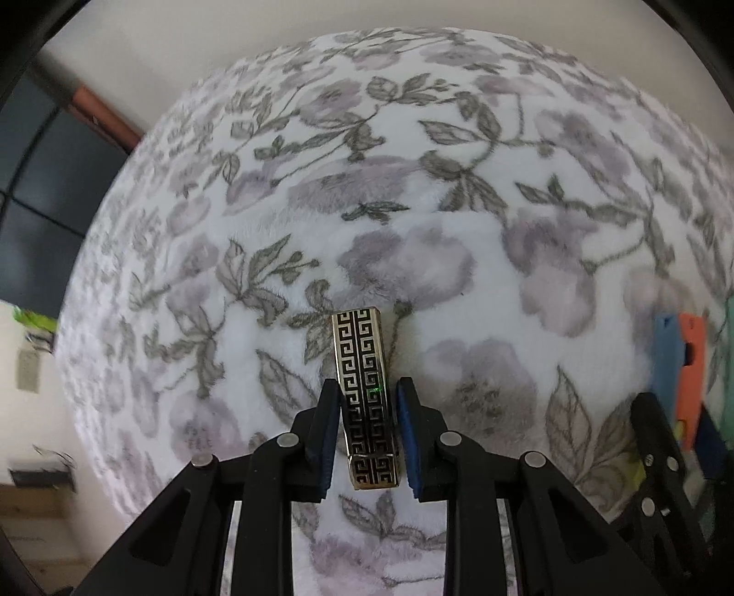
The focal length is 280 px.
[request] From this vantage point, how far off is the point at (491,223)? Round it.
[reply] ~0.13 m.
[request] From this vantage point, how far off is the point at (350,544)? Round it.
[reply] ~0.11 m.
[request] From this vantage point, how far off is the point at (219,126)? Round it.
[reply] ~0.24 m.
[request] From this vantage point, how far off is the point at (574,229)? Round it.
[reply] ~0.12 m.
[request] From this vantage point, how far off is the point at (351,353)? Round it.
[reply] ~0.12 m.
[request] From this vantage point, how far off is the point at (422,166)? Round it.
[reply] ~0.15 m.
